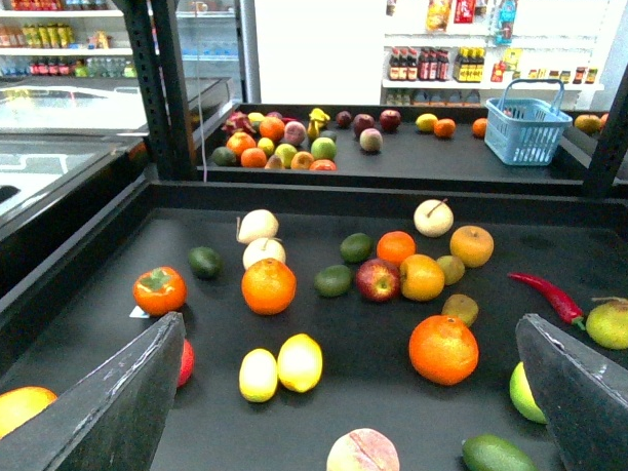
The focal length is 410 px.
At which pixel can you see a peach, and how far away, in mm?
[362, 457], 460 mm

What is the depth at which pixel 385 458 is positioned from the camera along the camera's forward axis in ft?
1.519

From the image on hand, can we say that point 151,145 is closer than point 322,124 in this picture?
Yes

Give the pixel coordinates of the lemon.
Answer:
(301, 362)

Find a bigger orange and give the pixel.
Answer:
(444, 349)

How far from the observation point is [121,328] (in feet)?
2.378

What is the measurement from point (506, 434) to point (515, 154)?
1301 mm

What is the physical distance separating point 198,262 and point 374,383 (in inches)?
16.68

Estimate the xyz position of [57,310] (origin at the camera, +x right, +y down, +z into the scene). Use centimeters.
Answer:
(-47.2, 13.8, 74.7)

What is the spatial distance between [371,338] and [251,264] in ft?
0.902

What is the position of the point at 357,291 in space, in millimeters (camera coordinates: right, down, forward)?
(86, 112, 813)

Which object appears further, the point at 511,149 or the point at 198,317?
the point at 511,149

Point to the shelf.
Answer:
[591,247]

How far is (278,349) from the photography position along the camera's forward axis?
0.684 m

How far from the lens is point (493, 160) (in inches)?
64.34

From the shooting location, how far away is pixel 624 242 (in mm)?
979

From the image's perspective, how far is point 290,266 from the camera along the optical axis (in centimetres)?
89.6

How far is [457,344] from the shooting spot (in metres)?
0.591

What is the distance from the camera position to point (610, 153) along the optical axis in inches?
39.46

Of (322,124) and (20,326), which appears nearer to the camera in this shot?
(20,326)

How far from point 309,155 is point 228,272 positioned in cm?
71.6

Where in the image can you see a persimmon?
(158, 289)
